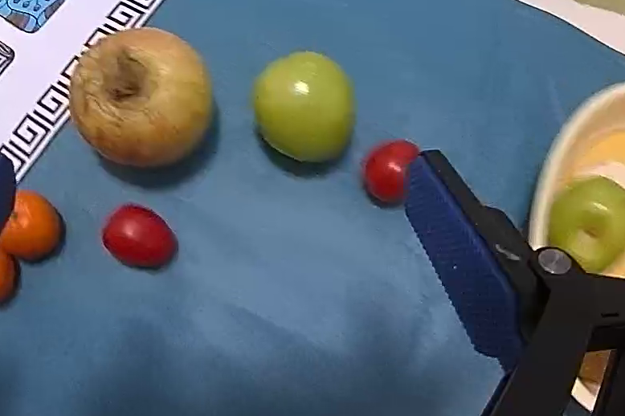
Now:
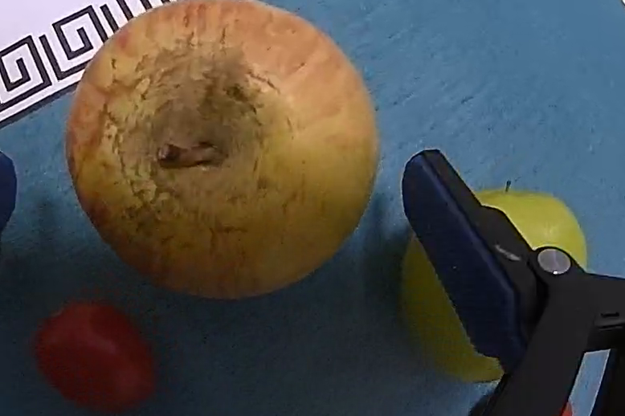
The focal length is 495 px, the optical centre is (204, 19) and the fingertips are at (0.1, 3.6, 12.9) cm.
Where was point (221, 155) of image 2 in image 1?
[138, 88]
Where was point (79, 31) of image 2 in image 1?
[52, 99]
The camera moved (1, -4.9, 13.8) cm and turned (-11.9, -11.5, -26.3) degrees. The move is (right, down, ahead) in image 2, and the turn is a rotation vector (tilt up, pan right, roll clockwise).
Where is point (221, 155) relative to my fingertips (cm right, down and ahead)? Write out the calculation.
Same point in image 1: (138, 88)
Lens distortion: small
Without the rotation = (138, 88) rotated by (11.9, 11.5, 26.3) degrees = (235, -26)
Shift in y = -26 - 155 = -181 px
Pixels from centre = -26 - 19 = -45 px
Depth = (focal length · move down - pixels from centre · move ahead) / shift = (495 · (-4.9) - (-45) · 13.8) / (-181) = (-2425.5 - (-621)) / (-181) = -1804.5 / (-181) = 10.0 cm
Right of the camera = (x - centre x) · depth / focal length = (221 - 204) · 10.0 / 495 = 0.3 cm
Down from the camera = (y - centre y) · depth / focal length = (155 - 19) · 10.0 / 495 = 2.7 cm
From the fingertips = (right, down, depth) - fingertips = (0.3, 2.7, 10.0) - (0.1, 3.6, 12.9) = (0.2, -0.9, -2.9) cm
Would closing now pinch that exact spot? maybe
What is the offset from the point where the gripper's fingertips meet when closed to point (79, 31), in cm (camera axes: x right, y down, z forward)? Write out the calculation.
Same point in image 1: (52, 99)
Lens distortion: small
Without the rotation = (52, 99) rotated by (11.9, 11.5, 26.3) degrees = (157, -53)
Shift in y = -53 - 31 = -84 px
Pixels from centre = -53 - 19 = -72 px
Depth = (focal length · move down - pixels from centre · move ahead) / shift = (495 · (-4.9) - (-72) · 13.8) / (-84) = (-2425.5 - (-993.6)) / (-84) = -1431.9 / (-84) = 17.0 cm
Right of the camera = (x - centre x) · depth / focal length = (79 - 204) · 17.0 / 495 = -4.3 cm
Down from the camera = (y - centre y) · depth / focal length = (31 - 19) · 17.0 / 495 = 0.4 cm
From the fingertips = (right, down, depth) - fingertips = (-4.3, 0.4, 17.0) - (0.1, 3.6, 12.9) = (-4.4, -3.2, 4.1) cm
Would closing now pinch that exact spot? no
